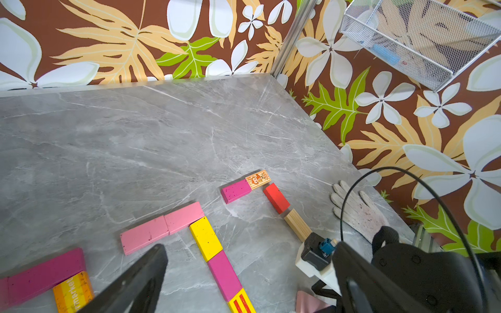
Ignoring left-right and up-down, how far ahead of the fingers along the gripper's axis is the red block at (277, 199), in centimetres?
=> 24.2 centimetres
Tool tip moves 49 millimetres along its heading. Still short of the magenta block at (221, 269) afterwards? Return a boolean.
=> True
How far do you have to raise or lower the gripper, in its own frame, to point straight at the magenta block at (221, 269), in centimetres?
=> 18.8 centimetres down
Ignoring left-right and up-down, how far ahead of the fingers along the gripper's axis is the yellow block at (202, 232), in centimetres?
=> 14.6 centimetres
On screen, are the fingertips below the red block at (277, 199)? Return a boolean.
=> True
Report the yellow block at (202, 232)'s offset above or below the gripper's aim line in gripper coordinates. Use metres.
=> 0.154 metres down
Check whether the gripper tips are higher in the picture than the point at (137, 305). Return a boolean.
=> True
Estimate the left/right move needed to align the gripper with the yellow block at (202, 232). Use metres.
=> 0.079 metres to the left
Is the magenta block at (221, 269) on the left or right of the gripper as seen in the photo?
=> Left
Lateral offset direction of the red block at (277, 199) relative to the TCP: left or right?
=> Right
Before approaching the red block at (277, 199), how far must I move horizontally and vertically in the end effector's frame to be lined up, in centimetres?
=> 6.2 centimetres to the right and 17.0 centimetres down
